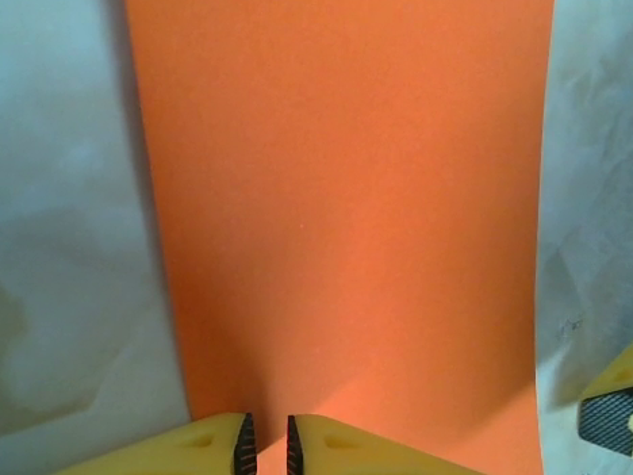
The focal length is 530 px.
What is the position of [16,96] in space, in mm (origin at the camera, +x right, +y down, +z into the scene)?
(-35, -17, 60)

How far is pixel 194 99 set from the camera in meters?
0.074

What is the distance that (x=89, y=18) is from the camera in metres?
0.063

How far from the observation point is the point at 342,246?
3.90 inches

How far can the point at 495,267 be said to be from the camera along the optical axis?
13.1cm

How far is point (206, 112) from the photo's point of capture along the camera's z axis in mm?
76

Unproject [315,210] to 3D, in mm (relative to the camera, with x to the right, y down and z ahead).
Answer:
(0, -5, 93)

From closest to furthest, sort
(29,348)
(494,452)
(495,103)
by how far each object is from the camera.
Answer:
(29,348) → (495,103) → (494,452)

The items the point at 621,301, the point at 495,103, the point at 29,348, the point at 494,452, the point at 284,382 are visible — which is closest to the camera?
the point at 29,348

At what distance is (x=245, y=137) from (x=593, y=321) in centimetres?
13.8

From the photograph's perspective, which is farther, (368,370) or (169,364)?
(368,370)

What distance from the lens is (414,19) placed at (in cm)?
9.8

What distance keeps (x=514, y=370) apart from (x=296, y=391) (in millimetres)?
75

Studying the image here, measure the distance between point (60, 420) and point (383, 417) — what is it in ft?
0.226

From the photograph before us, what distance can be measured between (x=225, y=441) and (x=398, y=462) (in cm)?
2.5

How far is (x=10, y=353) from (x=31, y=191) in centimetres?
2.1

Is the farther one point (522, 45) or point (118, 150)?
point (522, 45)

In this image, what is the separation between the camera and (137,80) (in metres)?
0.069

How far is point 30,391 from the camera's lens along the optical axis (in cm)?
6.8

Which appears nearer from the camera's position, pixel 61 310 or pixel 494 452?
pixel 61 310

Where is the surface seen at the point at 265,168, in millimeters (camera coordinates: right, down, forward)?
(-8, -11, 85)

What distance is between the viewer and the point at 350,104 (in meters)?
0.093

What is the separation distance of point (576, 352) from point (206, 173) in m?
0.139
